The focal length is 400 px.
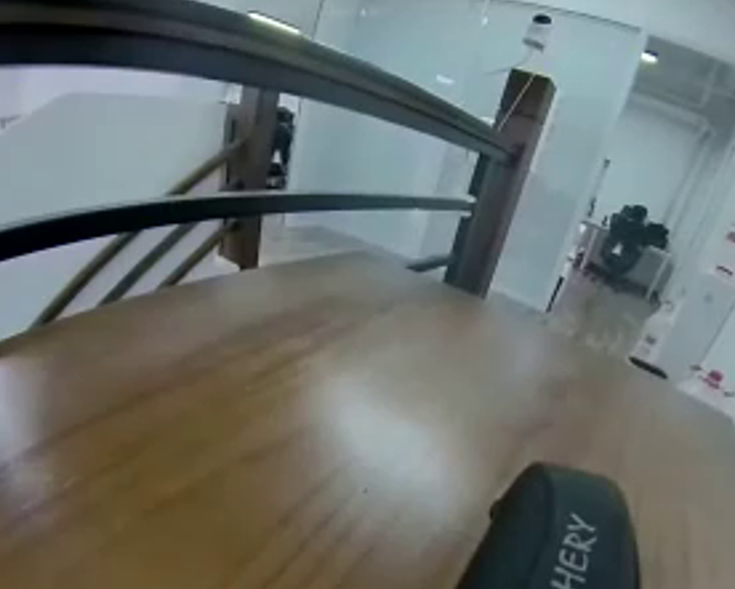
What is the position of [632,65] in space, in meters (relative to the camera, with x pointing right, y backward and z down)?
(1.869, -2.654, -1.880)

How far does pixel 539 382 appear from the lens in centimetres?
35.0

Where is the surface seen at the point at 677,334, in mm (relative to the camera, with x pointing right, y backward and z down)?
(1869, -2036, 139)

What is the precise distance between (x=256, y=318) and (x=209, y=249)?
6.851 feet

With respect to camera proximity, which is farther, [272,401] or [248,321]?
[248,321]

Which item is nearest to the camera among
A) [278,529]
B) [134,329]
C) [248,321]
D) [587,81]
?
[278,529]

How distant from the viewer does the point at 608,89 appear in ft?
9.14

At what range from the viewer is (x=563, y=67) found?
295.7 centimetres

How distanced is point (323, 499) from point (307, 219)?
14.480 ft

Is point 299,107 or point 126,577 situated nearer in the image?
point 126,577

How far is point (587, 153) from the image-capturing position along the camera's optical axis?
2.97 meters

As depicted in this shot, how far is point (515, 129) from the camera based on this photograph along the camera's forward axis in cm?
144.6

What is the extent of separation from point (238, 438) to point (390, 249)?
3867mm

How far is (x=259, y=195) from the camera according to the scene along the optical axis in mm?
634

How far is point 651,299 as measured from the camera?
475.8 centimetres

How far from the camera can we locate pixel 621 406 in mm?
336

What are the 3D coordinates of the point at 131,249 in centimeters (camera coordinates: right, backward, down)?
(-110.7, -189.5, -25.5)

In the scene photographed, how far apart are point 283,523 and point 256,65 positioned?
54.5 cm

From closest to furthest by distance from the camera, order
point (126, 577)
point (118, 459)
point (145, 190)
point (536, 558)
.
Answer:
point (536, 558) < point (126, 577) < point (118, 459) < point (145, 190)

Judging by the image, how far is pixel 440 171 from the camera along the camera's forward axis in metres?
3.60

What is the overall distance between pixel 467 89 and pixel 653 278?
3433mm

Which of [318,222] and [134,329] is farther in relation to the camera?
[318,222]

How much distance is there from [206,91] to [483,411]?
319.5 cm
